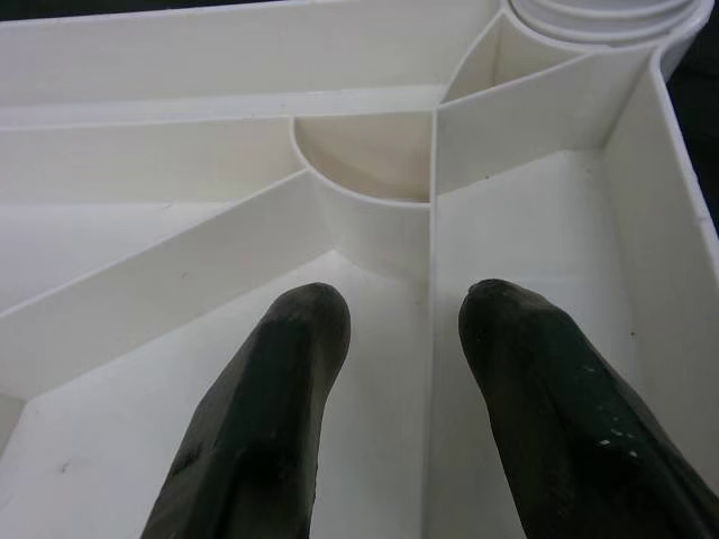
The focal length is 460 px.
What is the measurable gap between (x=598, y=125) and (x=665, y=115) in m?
0.036

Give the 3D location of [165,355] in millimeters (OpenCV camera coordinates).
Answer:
(-64, 29, 149)

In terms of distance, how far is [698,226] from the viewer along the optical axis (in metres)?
0.092

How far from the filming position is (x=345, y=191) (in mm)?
127

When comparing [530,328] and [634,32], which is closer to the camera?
[530,328]

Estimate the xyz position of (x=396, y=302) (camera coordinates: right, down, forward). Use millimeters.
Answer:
(10, 10, 134)

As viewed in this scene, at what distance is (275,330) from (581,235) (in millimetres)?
98

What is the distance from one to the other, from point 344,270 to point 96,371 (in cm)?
9.0

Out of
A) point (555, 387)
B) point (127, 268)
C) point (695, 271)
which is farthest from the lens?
point (127, 268)

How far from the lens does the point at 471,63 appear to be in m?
0.141

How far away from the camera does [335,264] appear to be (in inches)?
5.83

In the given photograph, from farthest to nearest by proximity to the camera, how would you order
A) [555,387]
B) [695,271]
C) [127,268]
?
[127,268] → [695,271] → [555,387]

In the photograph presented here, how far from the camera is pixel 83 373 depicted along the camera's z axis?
153mm

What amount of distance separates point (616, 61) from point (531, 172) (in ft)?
0.128

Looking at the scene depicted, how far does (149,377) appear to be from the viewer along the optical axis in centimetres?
14.6

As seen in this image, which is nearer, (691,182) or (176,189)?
(691,182)

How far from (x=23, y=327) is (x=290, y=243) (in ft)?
0.269

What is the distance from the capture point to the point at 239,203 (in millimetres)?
131

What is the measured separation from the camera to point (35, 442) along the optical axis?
0.146 metres

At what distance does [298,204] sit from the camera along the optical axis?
5.31 inches

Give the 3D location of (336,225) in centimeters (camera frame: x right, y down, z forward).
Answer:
(-0.8, -1.3, 13.9)

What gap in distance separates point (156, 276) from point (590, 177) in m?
0.136

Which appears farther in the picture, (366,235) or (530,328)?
(366,235)
